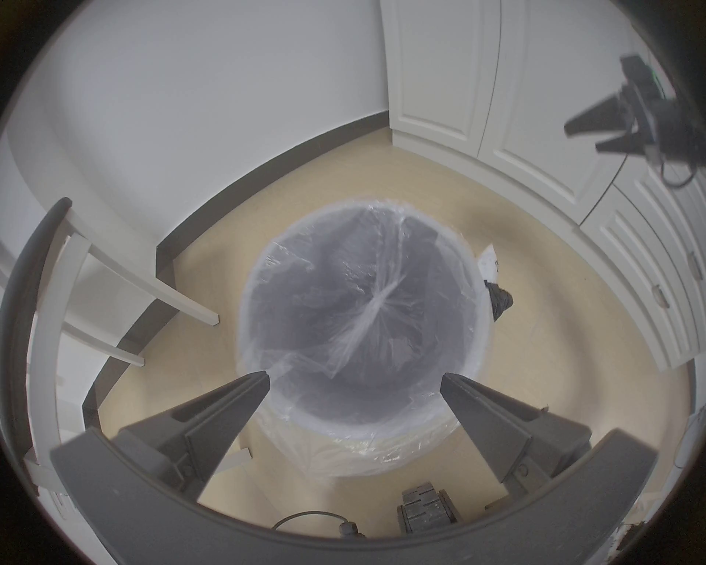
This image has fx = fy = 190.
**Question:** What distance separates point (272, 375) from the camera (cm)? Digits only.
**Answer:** 14.2

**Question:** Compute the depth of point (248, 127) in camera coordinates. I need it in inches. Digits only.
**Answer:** 19.6

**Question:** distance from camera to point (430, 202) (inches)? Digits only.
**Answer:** 21.4

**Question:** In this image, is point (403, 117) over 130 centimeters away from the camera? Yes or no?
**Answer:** no

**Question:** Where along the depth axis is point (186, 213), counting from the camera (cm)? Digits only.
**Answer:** 53.4

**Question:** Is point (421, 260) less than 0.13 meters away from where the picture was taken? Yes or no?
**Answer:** no

